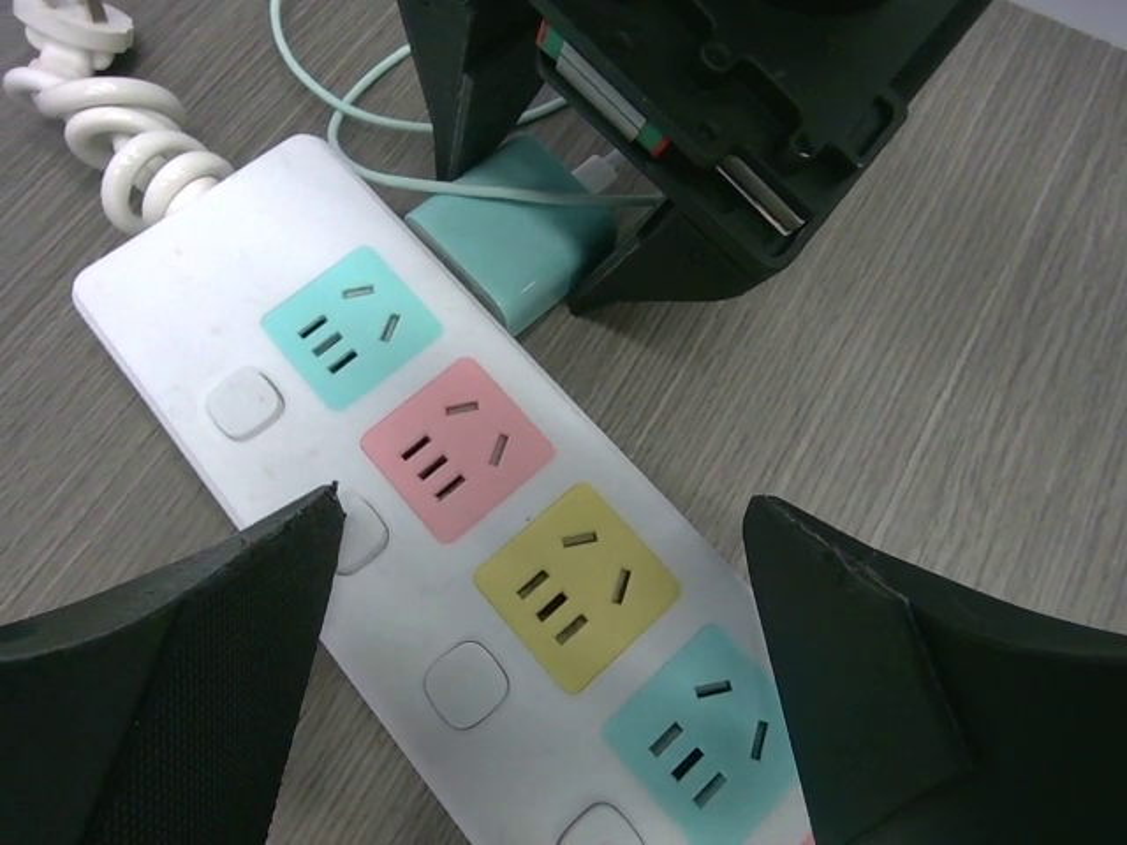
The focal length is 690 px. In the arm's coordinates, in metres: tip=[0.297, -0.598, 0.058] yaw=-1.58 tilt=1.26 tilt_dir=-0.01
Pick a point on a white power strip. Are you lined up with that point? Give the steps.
White power strip: pixel (550, 641)
Spot straight below the gripper: (550, 518)
Error right in the image ≈ 0.000 m
Error up in the image ≈ -0.026 m
Image right, in the arm's axes = (cos(yaw), sin(yaw)) = (cos(-1.58), sin(-1.58)) = (-0.009, -1.000)
Image up, in the arm's axes = (-sin(yaw), cos(yaw)) = (1.000, -0.009)
Move = error right × image right + error up × image up = 0.000 × (-0.009, -1.000) + (-0.026) × (1.000, -0.009) = (-0.026, 0.000) m
Goal = tip + move = (0.297, -0.598) + (-0.026, 0.000) = (0.271, -0.598) m
Distance to move = √((-0.026)² + 0.000²) = 0.026 m
Lined up (within 0.02 m)? 0.026 ≥ 0.02, so no
